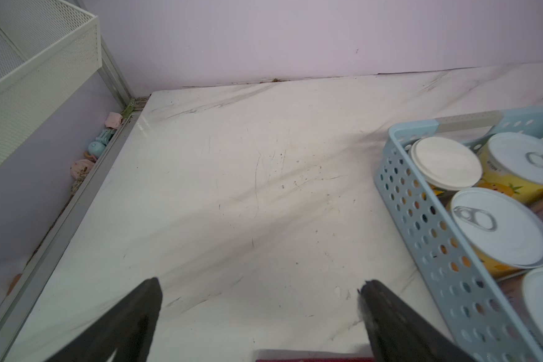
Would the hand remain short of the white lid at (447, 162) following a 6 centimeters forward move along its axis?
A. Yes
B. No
A. Yes
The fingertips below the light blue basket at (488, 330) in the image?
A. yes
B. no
B. no
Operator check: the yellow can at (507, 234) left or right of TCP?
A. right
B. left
A. right
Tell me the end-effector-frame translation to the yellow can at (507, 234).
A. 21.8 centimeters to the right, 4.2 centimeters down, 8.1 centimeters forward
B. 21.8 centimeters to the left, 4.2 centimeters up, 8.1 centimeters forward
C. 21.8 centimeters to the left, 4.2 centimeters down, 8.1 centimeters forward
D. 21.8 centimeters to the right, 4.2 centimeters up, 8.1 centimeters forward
A. 21.8 centimeters to the right, 4.2 centimeters down, 8.1 centimeters forward
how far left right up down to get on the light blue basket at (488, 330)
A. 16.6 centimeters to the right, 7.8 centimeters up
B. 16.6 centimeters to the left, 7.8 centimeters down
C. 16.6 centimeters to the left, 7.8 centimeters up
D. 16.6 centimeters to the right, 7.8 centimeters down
D. 16.6 centimeters to the right, 7.8 centimeters down
